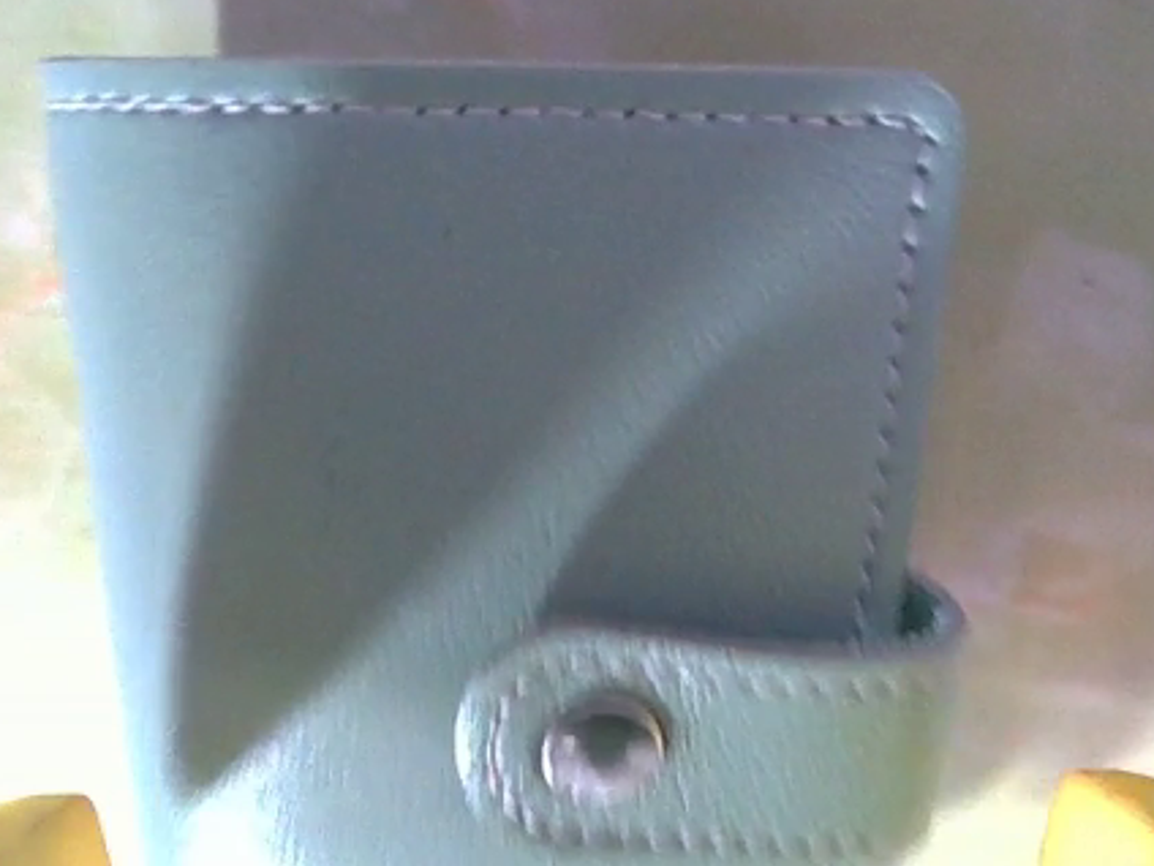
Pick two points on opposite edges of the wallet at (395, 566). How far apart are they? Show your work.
Physical span ≈ 6.7 cm
Edge pixels: (102, 566), (904, 566)
Span in pixels = 904 − 102 = 802 px
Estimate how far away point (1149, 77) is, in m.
0.089
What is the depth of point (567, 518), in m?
0.083
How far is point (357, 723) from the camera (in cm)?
8.8
